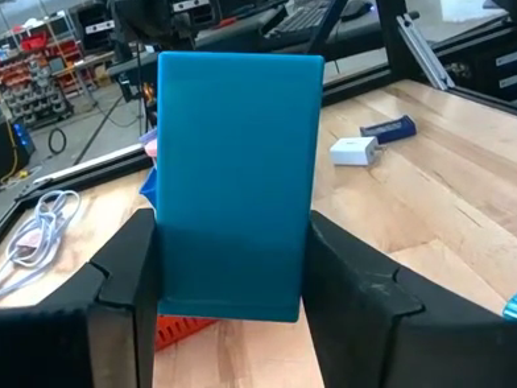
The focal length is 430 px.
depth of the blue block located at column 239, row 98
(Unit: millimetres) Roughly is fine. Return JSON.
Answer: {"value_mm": 88}
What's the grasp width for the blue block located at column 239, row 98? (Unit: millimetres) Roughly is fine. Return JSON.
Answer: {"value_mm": 32}
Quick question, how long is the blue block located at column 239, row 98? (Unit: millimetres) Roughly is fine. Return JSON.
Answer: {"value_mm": 57}
